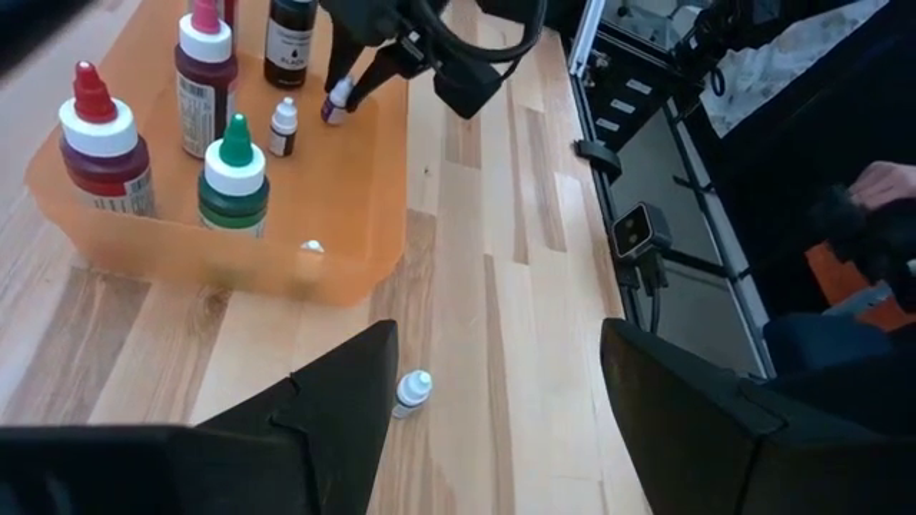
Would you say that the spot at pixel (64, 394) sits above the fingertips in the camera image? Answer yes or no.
No.
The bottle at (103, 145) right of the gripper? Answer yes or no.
No.
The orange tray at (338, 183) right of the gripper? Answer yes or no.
No.
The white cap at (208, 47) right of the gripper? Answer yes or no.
No.
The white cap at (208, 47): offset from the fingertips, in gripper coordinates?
Left by 159 mm, then up by 82 mm, then forward by 198 mm.
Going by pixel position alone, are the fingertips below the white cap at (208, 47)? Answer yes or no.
Yes.
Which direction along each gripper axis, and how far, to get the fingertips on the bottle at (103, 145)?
Left by 173 mm, then up by 34 mm, then forward by 117 mm.
